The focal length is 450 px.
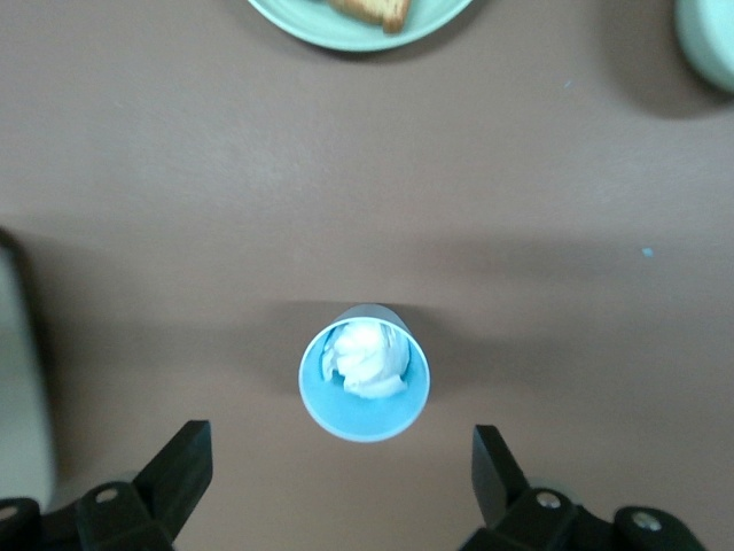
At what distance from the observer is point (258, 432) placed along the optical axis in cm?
35.9

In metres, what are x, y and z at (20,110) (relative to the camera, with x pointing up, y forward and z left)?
(0.124, 0.322, 0.256)

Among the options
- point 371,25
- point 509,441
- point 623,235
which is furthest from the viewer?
point 509,441

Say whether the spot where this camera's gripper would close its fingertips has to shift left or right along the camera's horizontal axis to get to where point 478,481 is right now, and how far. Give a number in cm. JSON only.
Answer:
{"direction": "right", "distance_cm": 4.5}

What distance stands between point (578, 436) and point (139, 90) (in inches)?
16.60

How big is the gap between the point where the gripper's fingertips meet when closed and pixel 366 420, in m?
0.122

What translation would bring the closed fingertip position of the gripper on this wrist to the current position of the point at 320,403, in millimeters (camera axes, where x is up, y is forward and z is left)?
(-16, 117, 21)

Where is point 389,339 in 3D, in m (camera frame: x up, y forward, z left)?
(-0.040, 0.304, -0.013)

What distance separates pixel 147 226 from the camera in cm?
33.3

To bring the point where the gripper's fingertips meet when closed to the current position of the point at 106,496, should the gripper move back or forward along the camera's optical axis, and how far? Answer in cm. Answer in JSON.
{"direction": "back", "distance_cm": 5.8}

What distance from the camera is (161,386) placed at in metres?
0.354

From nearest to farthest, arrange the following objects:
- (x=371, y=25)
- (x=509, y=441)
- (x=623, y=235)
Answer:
1. (x=371, y=25)
2. (x=623, y=235)
3. (x=509, y=441)

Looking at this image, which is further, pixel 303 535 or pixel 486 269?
pixel 303 535

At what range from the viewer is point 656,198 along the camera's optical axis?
0.316 m

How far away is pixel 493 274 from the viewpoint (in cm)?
33.0

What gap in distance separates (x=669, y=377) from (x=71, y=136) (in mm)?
484

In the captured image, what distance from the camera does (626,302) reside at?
0.330 meters

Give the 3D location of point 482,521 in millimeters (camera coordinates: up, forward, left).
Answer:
(-199, 364, -92)

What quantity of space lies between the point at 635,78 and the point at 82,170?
0.402m

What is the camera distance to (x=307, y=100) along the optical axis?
314 mm

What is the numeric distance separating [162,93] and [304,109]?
10.3 cm

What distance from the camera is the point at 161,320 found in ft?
1.133

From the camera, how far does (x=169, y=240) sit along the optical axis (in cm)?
33.4

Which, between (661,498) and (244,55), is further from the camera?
(661,498)

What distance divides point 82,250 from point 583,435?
415mm

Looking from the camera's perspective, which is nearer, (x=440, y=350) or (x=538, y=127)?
(x=538, y=127)

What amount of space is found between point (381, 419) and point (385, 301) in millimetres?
91
